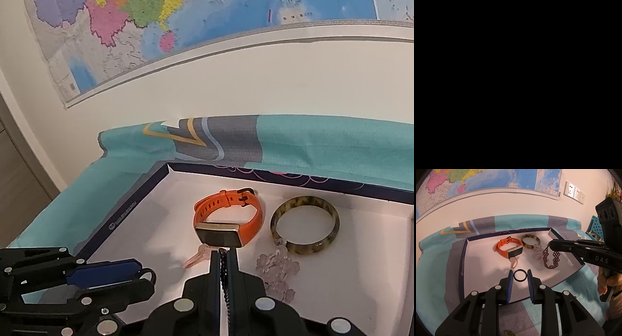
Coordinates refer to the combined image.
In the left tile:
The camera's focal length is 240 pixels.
Has point (73, 241) got more than 0.49 m of space between it and the camera? True or false?
False

Point (118, 113) or point (317, 6): which one is farther away from the camera?
Point (118, 113)

Let me know the depth of point (104, 263).
0.164 m

Please tell me the depth of point (65, 174) as seen from the camera.
1.159 m

Depth estimate for point (97, 114), please.
0.572 m

In this photo, does point (220, 99) lie less than 0.81 m from the point the shot was taken from? True or false?
True

Give me the direct distance from point (104, 263) to point (73, 241).
0.188 m

